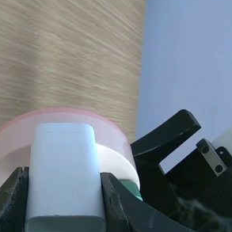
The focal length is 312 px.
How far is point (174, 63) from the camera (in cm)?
66.7
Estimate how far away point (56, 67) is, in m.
0.432
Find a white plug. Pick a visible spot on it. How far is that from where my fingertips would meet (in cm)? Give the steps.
Where the fingertips would meet: at (65, 180), depth ≈ 14.9 cm
White plug: at (63, 223), depth ≈ 11.5 cm
Ahead = object depth - fingertip depth = 11.5 - 14.9 = -3.4 cm
Right of the fingertips ≈ 0.0 cm
Down from the fingertips ≈ 1.2 cm
Straight-line distance = sqrt(ahead^2 + right^2 + down^2) = sqrt((-3.4)^2 + 0.0^2 + 1.2^2) = 3.6 cm
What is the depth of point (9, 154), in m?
0.155
